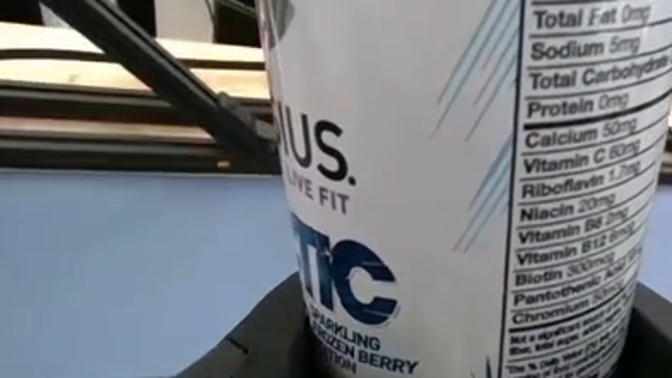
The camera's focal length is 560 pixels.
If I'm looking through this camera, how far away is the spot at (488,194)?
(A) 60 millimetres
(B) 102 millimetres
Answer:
A
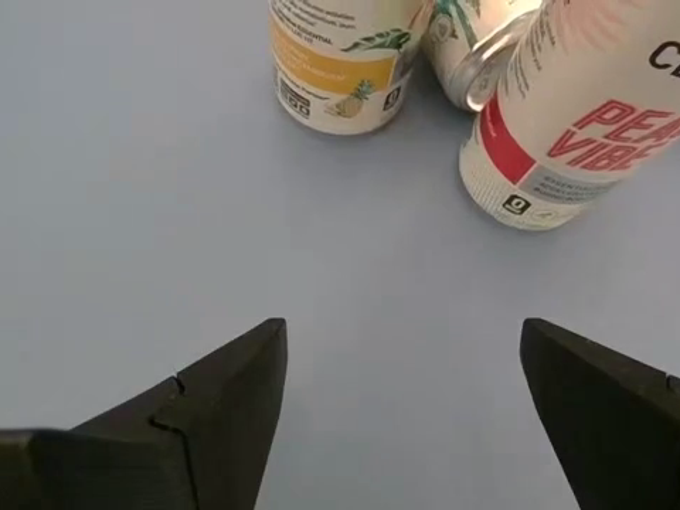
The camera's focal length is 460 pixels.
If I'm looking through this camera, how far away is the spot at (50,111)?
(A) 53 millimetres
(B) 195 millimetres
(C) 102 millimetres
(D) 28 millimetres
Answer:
B
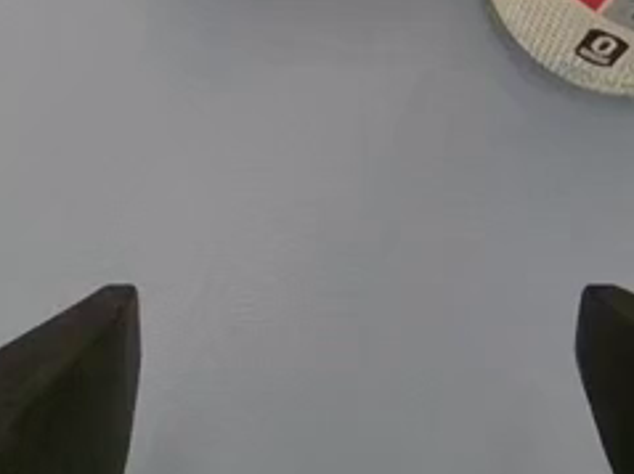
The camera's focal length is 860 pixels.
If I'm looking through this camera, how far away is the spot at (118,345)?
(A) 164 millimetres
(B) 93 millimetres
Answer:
B
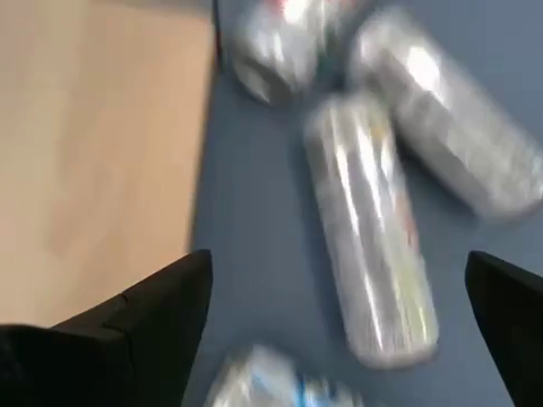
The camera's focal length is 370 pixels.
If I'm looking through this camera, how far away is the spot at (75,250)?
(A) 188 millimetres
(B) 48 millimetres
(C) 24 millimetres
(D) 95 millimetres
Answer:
A
